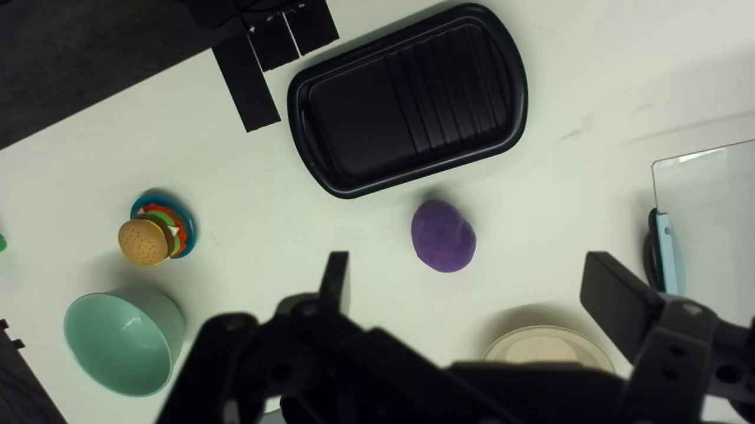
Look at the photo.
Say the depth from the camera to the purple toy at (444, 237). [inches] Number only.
18.5
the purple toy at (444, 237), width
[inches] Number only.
3.2
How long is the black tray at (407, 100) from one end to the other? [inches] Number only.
10.3
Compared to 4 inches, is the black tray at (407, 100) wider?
Yes.
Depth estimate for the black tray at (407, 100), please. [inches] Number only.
18.9
